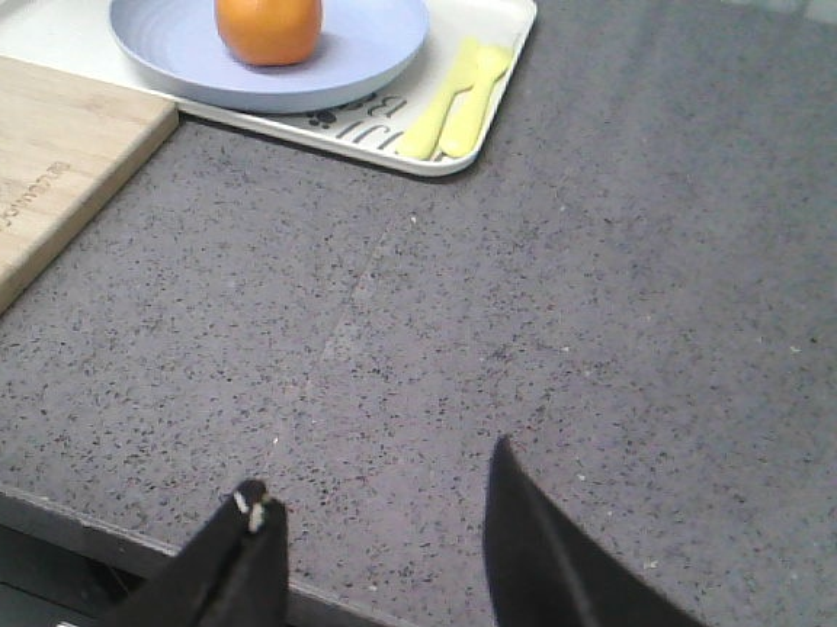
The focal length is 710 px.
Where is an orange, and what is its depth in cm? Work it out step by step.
Pixel: (266, 32)
Endpoints: (218, 32), (318, 32)
Size in the image = 318 − 218 = 100 px
Physical size ≈ 6.9 cm
Depth = focal length × physical size ÷ size in the image = 710 × 6.9 ÷ 100 = 49.0 cm
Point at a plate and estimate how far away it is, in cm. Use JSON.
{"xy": [369, 37], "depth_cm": 56.0}
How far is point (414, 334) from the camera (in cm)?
36.3
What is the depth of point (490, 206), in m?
0.435
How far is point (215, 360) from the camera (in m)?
0.347
